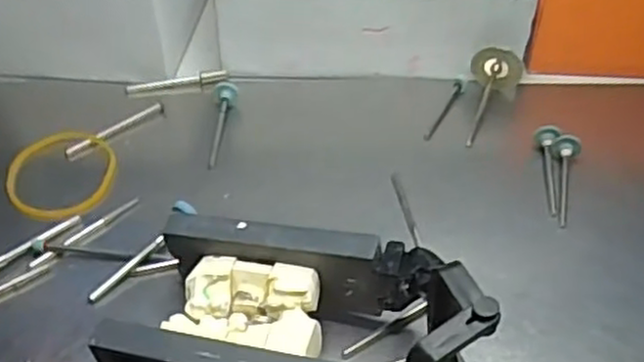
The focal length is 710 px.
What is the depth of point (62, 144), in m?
0.258
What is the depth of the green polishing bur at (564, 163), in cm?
25.9
